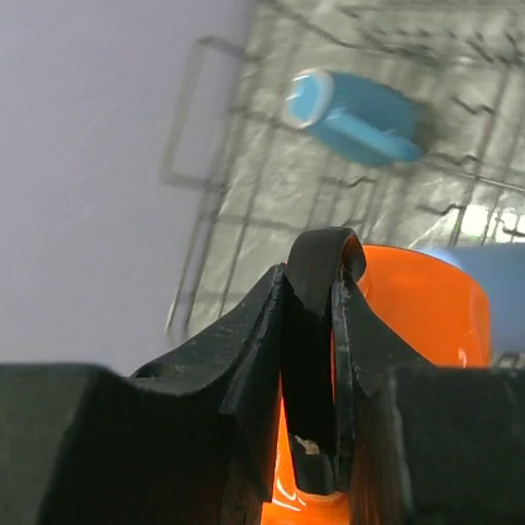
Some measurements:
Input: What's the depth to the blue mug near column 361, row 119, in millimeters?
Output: 423 mm
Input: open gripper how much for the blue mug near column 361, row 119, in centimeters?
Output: 7.2 cm
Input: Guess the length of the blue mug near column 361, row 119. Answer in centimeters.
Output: 12.1 cm
